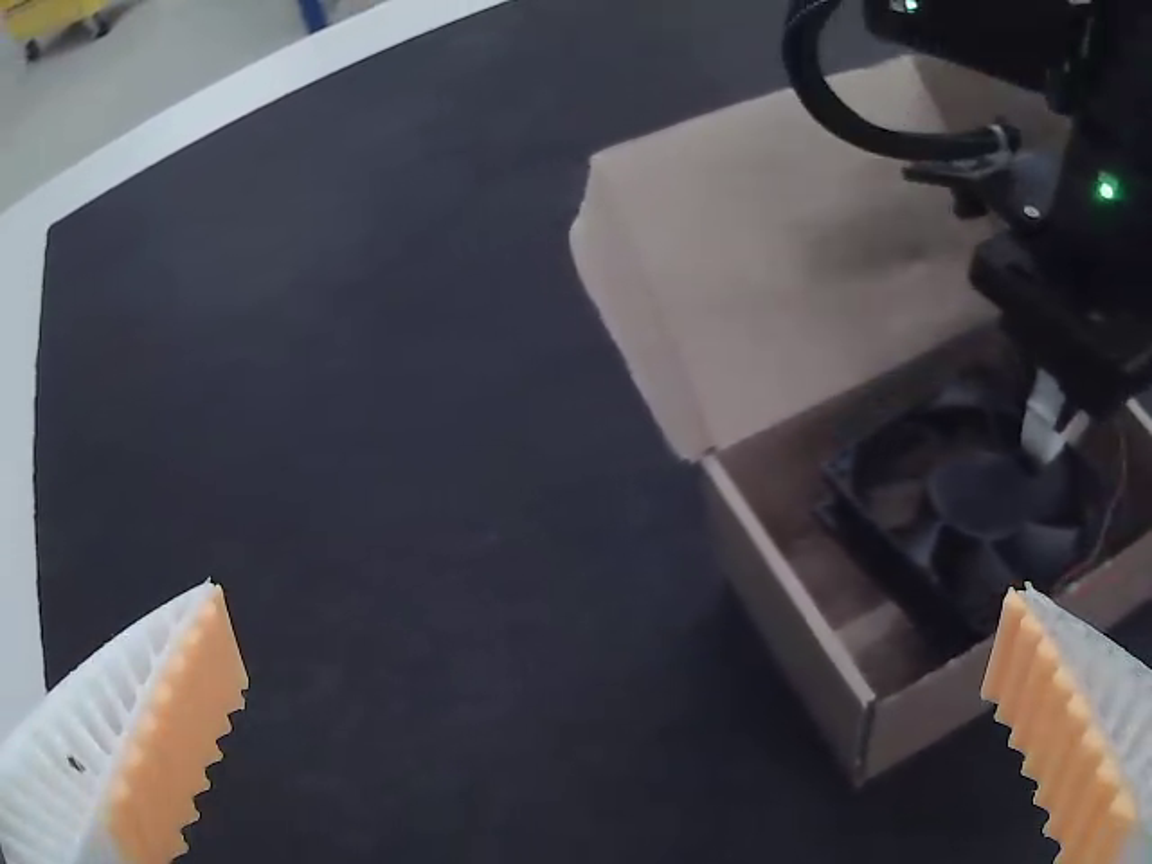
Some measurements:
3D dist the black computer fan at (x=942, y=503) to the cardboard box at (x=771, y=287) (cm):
11
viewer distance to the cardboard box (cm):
39
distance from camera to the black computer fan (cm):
35
